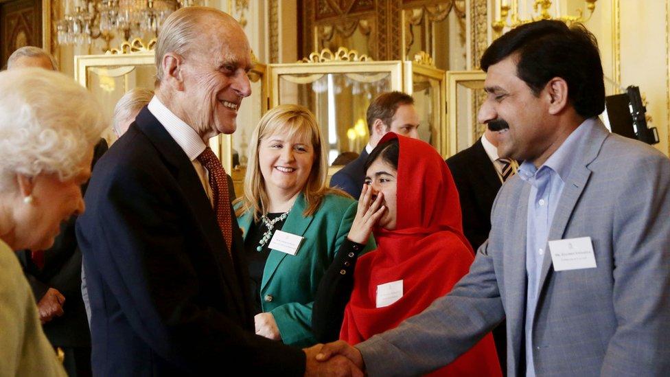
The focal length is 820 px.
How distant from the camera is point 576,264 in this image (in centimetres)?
204

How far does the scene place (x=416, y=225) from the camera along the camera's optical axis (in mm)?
3090

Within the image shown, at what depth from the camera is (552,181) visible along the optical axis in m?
2.24

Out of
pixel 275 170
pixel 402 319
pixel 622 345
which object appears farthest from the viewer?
pixel 275 170

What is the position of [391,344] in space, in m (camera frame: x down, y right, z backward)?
(0.49, 0.18, -2.58)

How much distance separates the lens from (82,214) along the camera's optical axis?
1948mm

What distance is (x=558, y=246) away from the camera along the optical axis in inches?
81.9

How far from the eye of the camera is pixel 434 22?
34.4ft

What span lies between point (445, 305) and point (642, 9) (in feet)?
15.6

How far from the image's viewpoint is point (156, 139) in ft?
7.03

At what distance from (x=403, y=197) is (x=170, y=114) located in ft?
3.71

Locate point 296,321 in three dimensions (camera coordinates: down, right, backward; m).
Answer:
(0.52, -0.15, -3.20)

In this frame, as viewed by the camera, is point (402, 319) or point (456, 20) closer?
point (402, 319)

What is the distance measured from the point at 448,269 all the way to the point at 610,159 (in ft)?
3.39

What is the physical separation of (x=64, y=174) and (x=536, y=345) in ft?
4.14

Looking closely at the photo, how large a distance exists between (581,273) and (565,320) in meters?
0.13

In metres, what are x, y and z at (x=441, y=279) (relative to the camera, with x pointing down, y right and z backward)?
(0.33, 0.39, -2.97)

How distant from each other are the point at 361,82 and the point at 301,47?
167 inches

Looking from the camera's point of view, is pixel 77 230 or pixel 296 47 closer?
pixel 77 230

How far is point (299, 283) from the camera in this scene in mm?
3295

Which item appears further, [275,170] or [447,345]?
[275,170]

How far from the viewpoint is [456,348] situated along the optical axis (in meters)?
2.56

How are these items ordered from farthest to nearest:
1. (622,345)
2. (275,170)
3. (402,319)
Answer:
(275,170)
(402,319)
(622,345)
